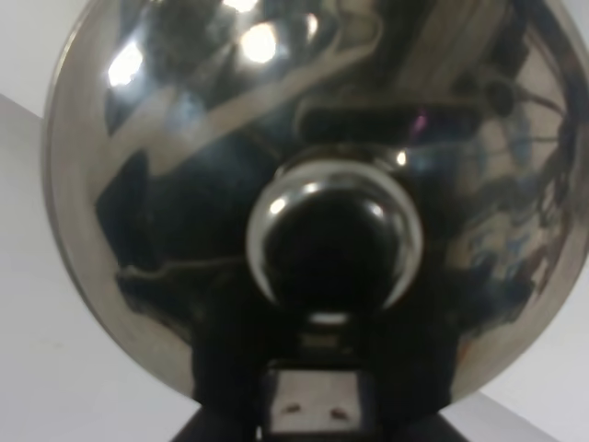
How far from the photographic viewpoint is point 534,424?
0.474 m

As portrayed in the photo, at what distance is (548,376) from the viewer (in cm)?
38.3

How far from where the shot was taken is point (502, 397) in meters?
0.447

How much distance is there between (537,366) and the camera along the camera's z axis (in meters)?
0.376

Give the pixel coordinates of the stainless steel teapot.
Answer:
[304, 184]

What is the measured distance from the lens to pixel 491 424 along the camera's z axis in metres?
0.505

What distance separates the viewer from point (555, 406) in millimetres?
424
